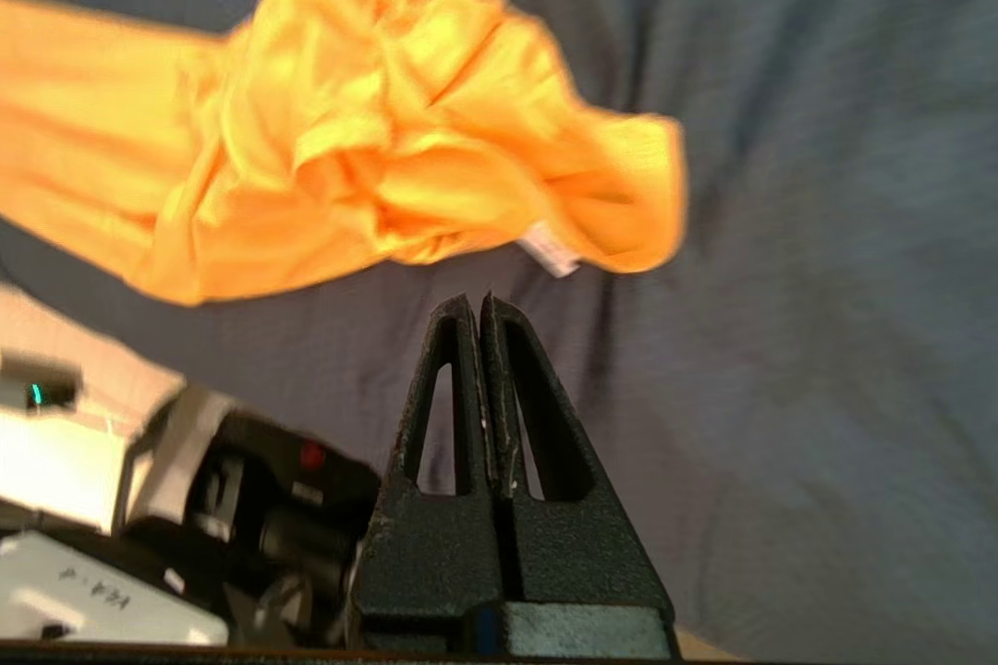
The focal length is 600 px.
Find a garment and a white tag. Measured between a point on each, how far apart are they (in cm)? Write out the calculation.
Garment: at (321, 144), depth ≈ 27.9 cm
White tag: at (538, 241), depth ≈ 27.8 cm
Gap across the image ≈ 11.1 cm
Depth gap = 27.9 − 27.8 = 0.1 cm
Straight-line distance = √(gap across the image² + depth gap²) = √(11.1² + 0.1²) = 11.1 cm
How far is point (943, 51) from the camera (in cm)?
24.5
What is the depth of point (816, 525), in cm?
24.6
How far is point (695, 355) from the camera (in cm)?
25.6
